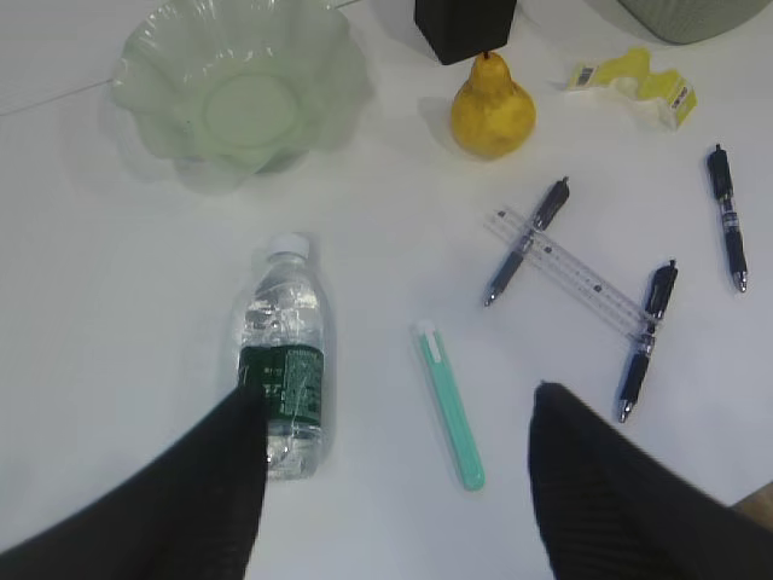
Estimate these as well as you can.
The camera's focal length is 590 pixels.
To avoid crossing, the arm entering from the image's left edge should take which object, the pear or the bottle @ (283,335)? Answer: The bottle
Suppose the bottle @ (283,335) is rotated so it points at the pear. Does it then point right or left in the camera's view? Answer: Right
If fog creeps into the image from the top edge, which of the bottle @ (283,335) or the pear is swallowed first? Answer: The pear
